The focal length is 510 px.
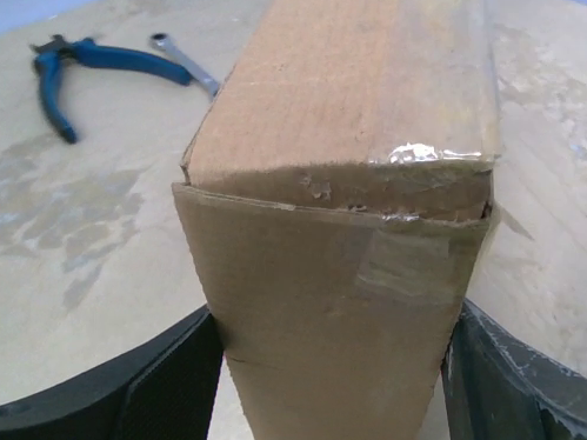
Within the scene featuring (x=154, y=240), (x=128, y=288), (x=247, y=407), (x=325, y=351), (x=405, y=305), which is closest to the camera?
(x=405, y=305)

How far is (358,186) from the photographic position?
89mm

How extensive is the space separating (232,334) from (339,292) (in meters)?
0.038

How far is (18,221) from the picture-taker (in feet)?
1.155

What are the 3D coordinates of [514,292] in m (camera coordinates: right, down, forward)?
(0.130, 0.043, 0.282)

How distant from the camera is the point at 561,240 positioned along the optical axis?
30.5 centimetres

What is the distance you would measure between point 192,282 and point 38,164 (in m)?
0.167

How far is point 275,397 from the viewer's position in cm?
15.8

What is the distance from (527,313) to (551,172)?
0.128 m

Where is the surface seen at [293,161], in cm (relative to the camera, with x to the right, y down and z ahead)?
(0.0, -1.0, 9.1)

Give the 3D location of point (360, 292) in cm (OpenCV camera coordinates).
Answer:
(1.4, 1.5, 10.7)

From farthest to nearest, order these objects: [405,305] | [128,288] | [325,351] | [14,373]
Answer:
1. [128,288]
2. [14,373]
3. [325,351]
4. [405,305]

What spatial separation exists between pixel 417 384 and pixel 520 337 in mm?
158

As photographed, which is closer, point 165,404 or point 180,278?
point 165,404

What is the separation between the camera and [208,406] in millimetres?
136

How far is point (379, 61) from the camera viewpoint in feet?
0.342

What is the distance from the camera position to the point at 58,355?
0.283 metres

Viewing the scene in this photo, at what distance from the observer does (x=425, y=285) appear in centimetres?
10.1

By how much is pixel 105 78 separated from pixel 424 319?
42.6cm

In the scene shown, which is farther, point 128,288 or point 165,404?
point 128,288

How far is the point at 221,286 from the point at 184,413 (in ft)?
0.098

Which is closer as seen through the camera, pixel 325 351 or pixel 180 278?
pixel 325 351

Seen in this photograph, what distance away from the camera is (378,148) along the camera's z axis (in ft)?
0.288
